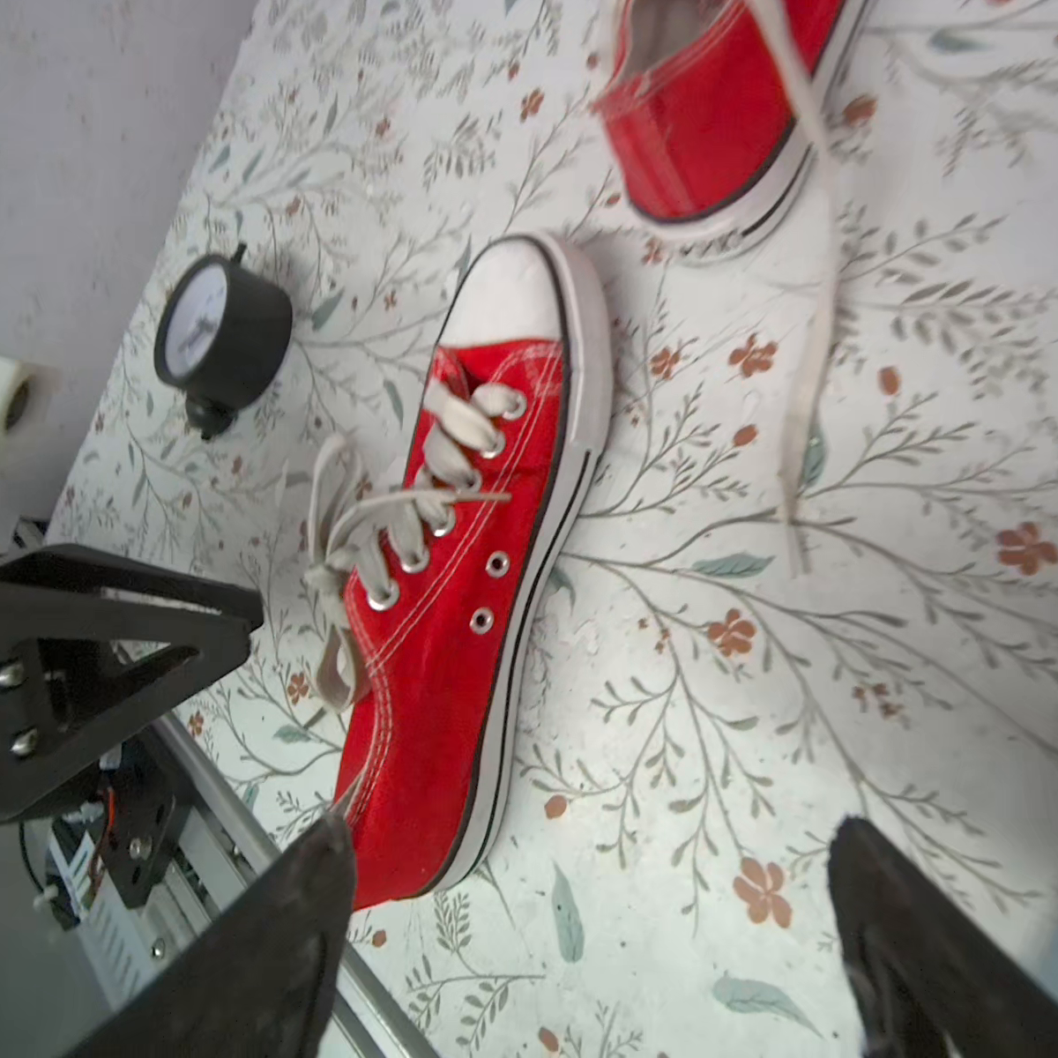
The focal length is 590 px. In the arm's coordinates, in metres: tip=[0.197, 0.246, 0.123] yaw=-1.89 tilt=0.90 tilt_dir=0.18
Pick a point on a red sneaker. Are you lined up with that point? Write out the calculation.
Red sneaker: at (709, 137)
Spot straight below the gripper: (779, 785)
Gap right in the image ≈ 0.006 m (measured parallel to the ground, though from here the point appears left of the landing spot)
Gap up in the image ≈ 0.189 m
Image right, in the arm's axes = (cos(yaw), sin(yaw)) = (cos(-1.89), sin(-1.89)) = (-0.314, -0.949)
Image up, in the arm's axes = (-sin(yaw), cos(yaw)) = (0.949, -0.314)
Move = gap right × image right + gap up × image up = 0.006 × (-0.314, -0.949) + 0.189 × (0.949, -0.314) = (0.177, -0.065) m
New position = tip + move = (0.197, 0.246) + (0.177, -0.065) = (0.374, 0.181) m
Length of the move = √(0.177² + (-0.065)²) = 0.189 m
Lined up (within 0.02 m)? 0.189 ≥ 0.02, so no
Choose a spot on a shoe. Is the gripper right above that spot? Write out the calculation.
Shoe: at (433, 560)
Spot straight below the gripper: (779, 785)
Gap right in the image ≈ -0.098 m
Gap up in the image ≈ 0.067 m
Image right, in the arm's axes = (cos(yaw), sin(yaw)) = (cos(-1.89), sin(-1.89)) = (-0.314, -0.949)
Image up, in the arm's axes = (-sin(yaw), cos(yaw)) = (0.949, -0.314)
Move = gap right × image right + gap up × image up = -0.098 × (-0.314, -0.949) + 0.067 × (0.949, -0.314) = (0.094, 0.072) m
New position = tip + move = (0.197, 0.246) + (0.094, 0.072) = (0.291, 0.318) m
Length of the move = √(0.094² + 0.072²) = 0.118 m
Lined up (within 0.02 m)? 0.118 ≥ 0.02, so no
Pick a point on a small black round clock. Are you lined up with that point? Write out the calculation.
Small black round clock: at (227, 321)
Spot straight below the gripper: (779, 785)
Gap right in the image ≈ -0.295 m
Gap up in the image ≈ 0.226 m
Image right, in the arm's axes = (cos(yaw), sin(yaw)) = (cos(-1.89), sin(-1.89)) = (-0.314, -0.949)
Image up, in the arm's axes = (-sin(yaw), cos(yaw)) = (0.949, -0.314)
Move = gap right × image right + gap up × image up = -0.295 × (-0.314, -0.949) + 0.226 × (0.949, -0.314) = (0.307, 0.209) m
New position = tip + move = (0.197, 0.246) + (0.307, 0.209) = (0.504, 0.455) m
Length of the move = √(0.307² + 0.209²) = 0.371 m
Lined up (within 0.02 m)? 0.371 ≥ 0.02, so no
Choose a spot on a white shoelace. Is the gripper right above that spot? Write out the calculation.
White shoelace: at (350, 523)
Spot straight below the gripper: (779, 785)
Gap right in the image ≈ -0.122 m
Gap up in the image ≈ 0.078 m
Image right, in the arm's axes = (cos(yaw), sin(yaw)) = (cos(-1.89), sin(-1.89)) = (-0.314, -0.949)
Image up, in the arm's axes = (-sin(yaw), cos(yaw)) = (0.949, -0.314)
Move = gap right × image right + gap up × image up = -0.122 × (-0.314, -0.949) + 0.078 × (0.949, -0.314) = (0.112, 0.091) m
New position = tip + move = (0.197, 0.246) + (0.112, 0.091) = (0.309, 0.337) m
Length of the move = √(0.112² + 0.091²) = 0.144 m
Lined up (within 0.02 m)? 0.144 ≥ 0.02, so no
